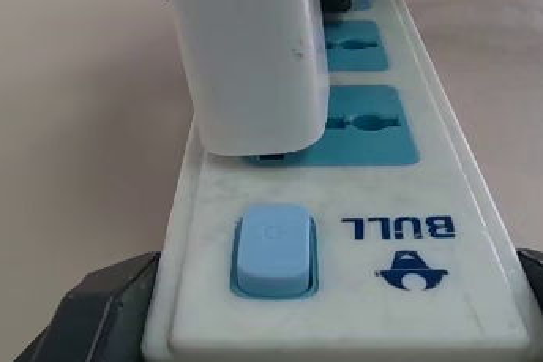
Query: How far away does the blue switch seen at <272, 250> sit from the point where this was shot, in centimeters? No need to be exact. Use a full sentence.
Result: In camera coordinates, the blue switch seen at <272, 250> has a depth of 9 cm.
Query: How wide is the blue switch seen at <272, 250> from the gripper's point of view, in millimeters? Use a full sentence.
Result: The true width of the blue switch seen at <272, 250> is 12 mm.
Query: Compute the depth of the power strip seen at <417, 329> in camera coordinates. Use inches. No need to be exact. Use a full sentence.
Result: The distance between the lens and the power strip seen at <417, 329> is 3 in.
